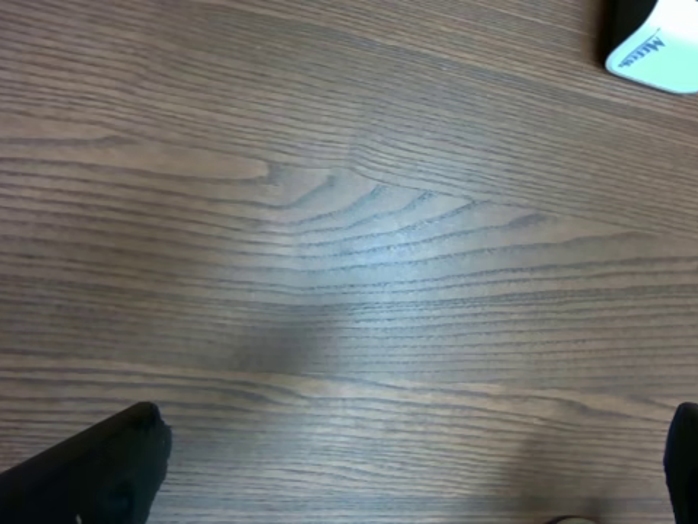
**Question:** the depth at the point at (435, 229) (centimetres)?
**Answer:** Measured from the camera, the point at (435, 229) is 30.0 cm away.

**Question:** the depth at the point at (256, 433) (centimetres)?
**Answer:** Measured from the camera, the point at (256, 433) is 27.9 cm away.

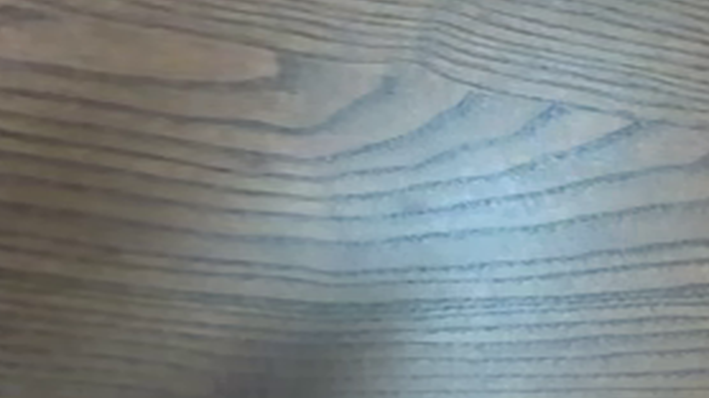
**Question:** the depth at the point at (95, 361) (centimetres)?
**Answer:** Measured from the camera, the point at (95, 361) is 27.8 cm away.

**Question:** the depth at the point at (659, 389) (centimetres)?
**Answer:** Measured from the camera, the point at (659, 389) is 29.4 cm away.

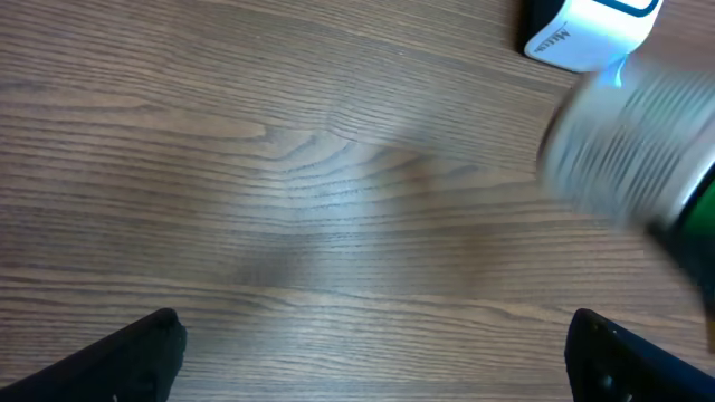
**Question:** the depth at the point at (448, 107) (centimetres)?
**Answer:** Measured from the camera, the point at (448, 107) is 32.0 cm away.

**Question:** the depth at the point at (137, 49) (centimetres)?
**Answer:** Measured from the camera, the point at (137, 49) is 25.8 cm away.

